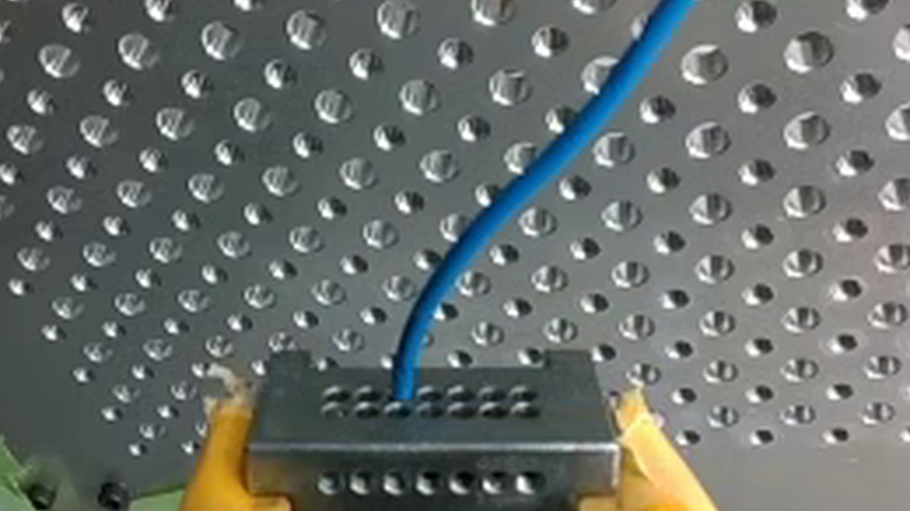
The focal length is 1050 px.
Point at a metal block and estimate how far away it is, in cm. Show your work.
Pixel: (435, 432)
Opposite edges: (250, 448), (617, 448)
Span in pixels = 617 − 250 = 367 px
Actual span ≈ 3.9 cm
Depth = focal length × actual span / span in pixels = 1050 × 3.9 / 367 = 11.2 cm
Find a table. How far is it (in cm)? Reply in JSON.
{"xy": [890, 274], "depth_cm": 25.6}
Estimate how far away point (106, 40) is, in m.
0.24
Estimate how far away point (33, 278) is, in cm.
30.3
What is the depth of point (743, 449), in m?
0.32
